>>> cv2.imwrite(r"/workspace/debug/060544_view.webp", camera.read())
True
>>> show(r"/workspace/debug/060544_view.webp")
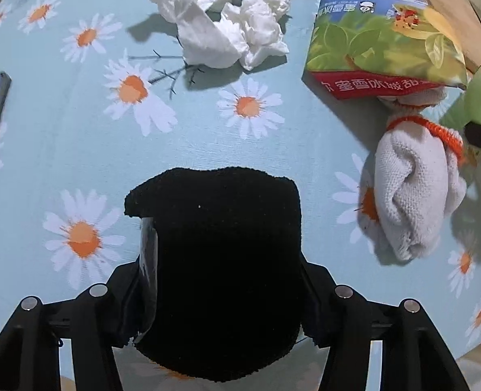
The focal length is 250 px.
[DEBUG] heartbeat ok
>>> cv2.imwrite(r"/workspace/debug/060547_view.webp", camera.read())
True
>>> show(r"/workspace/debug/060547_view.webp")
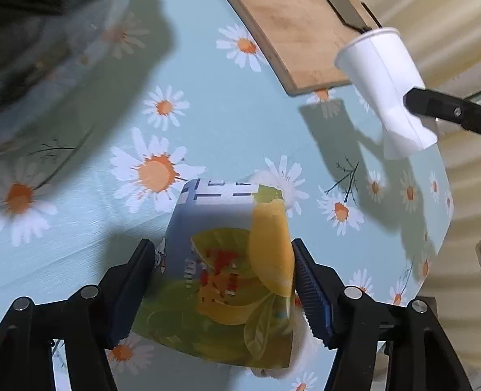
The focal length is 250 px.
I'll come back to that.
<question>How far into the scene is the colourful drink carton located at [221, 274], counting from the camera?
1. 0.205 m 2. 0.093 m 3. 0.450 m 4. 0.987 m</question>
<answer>2.</answer>
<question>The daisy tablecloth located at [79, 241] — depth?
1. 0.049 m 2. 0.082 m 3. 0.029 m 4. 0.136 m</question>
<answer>4.</answer>
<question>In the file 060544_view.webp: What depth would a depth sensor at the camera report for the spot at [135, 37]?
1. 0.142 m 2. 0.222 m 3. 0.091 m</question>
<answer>1.</answer>
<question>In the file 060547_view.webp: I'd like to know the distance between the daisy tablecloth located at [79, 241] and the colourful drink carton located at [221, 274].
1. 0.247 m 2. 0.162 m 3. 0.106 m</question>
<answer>3.</answer>
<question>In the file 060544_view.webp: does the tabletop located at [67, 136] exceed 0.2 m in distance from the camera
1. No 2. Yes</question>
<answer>1.</answer>
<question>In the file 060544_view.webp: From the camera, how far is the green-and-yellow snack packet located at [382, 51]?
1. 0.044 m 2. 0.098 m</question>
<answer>2.</answer>
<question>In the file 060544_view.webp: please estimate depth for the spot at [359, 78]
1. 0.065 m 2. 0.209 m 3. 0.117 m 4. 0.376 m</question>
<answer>3.</answer>
